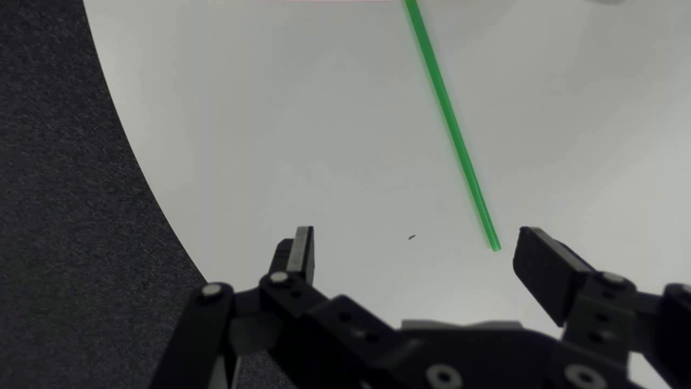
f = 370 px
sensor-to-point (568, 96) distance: 29 cm
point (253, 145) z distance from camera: 35 cm
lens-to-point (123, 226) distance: 132 cm
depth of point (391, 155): 33 cm
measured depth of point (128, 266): 138 cm
